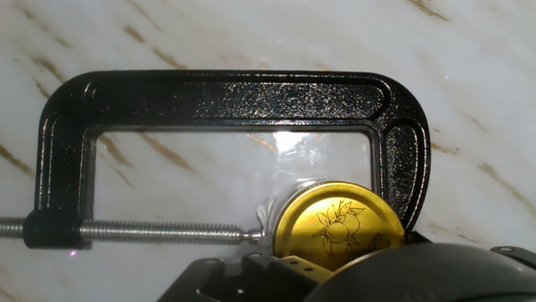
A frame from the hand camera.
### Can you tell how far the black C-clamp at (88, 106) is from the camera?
About 29 centimetres from the camera.

